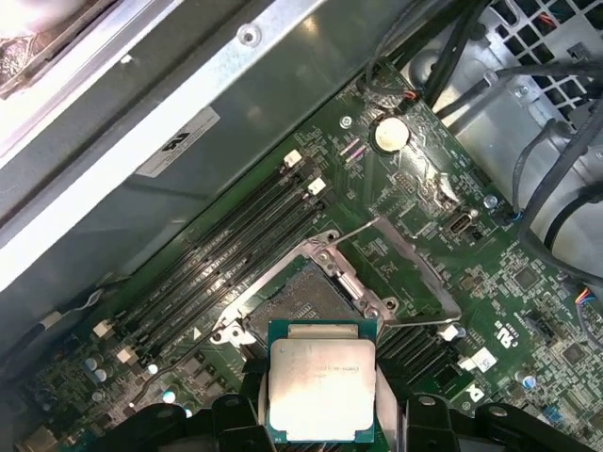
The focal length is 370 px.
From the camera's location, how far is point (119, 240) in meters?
0.162

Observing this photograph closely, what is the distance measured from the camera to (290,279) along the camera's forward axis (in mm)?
228

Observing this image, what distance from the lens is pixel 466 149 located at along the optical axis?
242 mm

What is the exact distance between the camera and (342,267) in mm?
220

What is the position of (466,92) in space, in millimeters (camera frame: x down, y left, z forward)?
(-90, -108, 241)

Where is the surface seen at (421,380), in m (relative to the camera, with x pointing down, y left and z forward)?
(0.093, -0.075, 0.230)

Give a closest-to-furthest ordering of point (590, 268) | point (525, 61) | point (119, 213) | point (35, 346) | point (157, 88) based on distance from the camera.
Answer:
point (157, 88)
point (119, 213)
point (35, 346)
point (525, 61)
point (590, 268)

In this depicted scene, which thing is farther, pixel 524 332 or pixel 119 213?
pixel 524 332

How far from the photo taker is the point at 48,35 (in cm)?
24.4

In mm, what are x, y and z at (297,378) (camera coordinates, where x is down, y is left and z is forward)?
(58, 2, 146)

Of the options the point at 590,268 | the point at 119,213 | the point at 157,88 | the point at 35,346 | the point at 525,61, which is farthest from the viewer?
the point at 590,268

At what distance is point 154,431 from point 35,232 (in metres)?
0.056

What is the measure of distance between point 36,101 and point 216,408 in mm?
249

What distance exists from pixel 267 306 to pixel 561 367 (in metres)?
0.192

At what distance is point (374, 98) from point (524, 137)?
10.5cm

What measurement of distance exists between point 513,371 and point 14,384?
0.303 metres

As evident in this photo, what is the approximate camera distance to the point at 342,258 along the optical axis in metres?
0.219

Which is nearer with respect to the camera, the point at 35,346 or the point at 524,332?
the point at 35,346

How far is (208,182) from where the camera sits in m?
0.187

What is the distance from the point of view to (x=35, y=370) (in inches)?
9.22

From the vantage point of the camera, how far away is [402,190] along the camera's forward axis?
0.752ft

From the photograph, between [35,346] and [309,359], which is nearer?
[309,359]

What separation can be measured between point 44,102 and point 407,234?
253 millimetres
